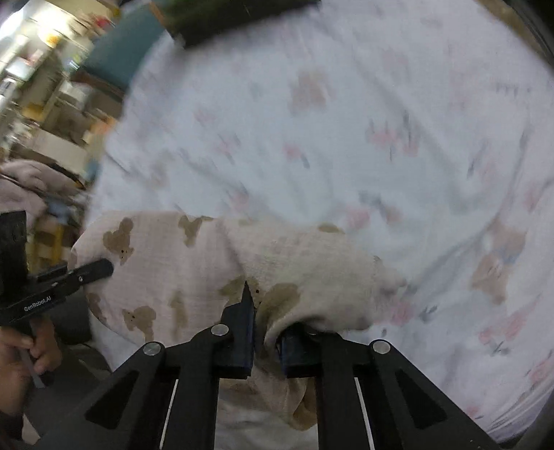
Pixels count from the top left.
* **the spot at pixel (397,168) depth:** 5 in
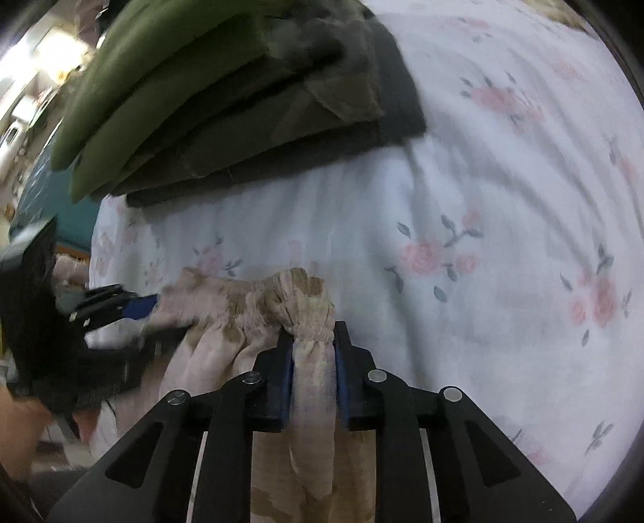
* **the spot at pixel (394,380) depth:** 3 in
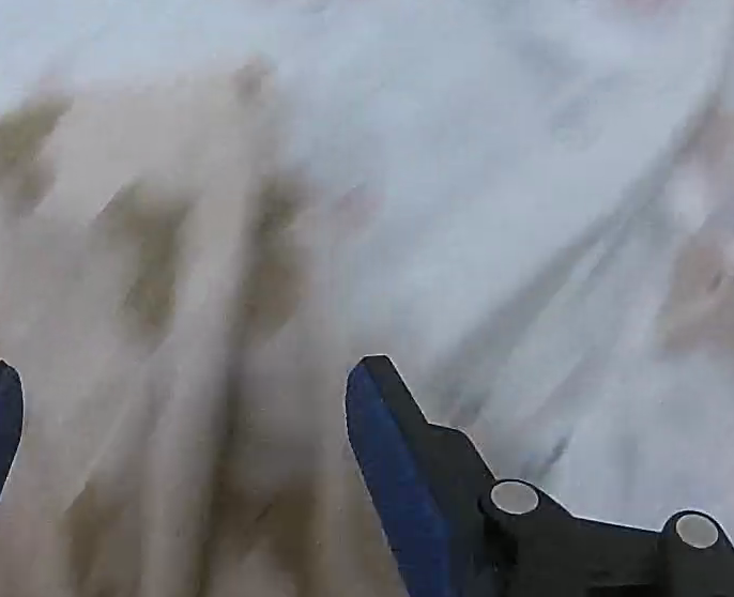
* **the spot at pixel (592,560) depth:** 3 in
